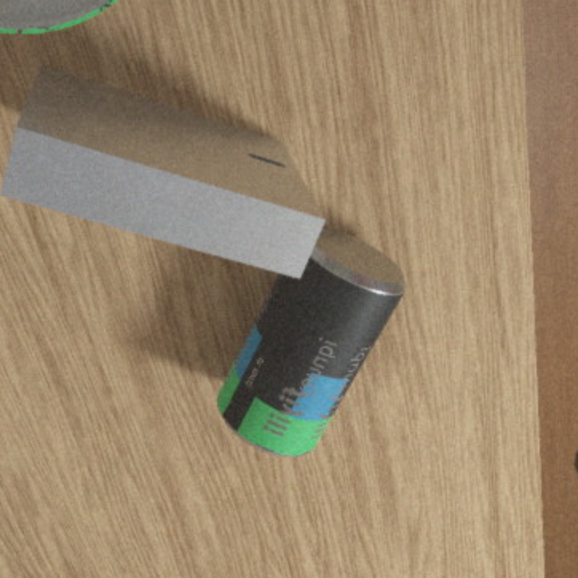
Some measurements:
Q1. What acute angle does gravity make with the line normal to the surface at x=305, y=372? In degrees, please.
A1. 13

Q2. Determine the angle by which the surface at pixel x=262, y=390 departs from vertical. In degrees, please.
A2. 48

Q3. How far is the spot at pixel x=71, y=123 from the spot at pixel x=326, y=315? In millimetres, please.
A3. 165

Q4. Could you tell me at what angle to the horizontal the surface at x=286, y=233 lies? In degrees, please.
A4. 0

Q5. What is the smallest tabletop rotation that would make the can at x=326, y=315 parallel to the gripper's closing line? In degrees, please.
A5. 66

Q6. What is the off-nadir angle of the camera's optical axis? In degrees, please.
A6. 30

